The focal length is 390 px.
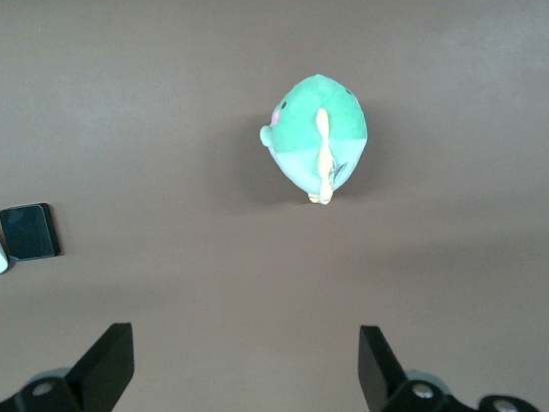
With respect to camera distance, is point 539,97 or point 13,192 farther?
point 13,192

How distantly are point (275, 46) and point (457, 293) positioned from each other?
461 mm

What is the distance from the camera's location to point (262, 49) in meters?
0.539

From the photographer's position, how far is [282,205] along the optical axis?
580 mm

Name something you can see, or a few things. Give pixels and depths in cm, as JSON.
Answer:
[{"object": "green dinosaur plush", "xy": [318, 138], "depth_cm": 38.2}]

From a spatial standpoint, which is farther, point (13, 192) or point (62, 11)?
point (13, 192)

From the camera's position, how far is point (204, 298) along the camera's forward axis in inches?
24.15

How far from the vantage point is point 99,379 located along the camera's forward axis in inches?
4.87

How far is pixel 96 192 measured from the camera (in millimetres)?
588

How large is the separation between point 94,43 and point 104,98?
0.256ft

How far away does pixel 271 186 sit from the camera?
57.6cm

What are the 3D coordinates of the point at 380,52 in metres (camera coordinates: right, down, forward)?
(0.149, -0.217, 0.534)

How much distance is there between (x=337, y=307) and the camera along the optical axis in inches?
23.93

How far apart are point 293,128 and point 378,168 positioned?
21.9 centimetres

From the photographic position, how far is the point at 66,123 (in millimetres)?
570

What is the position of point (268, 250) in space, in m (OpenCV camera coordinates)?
(-0.010, 0.068, 0.595)

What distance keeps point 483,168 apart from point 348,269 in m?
0.248
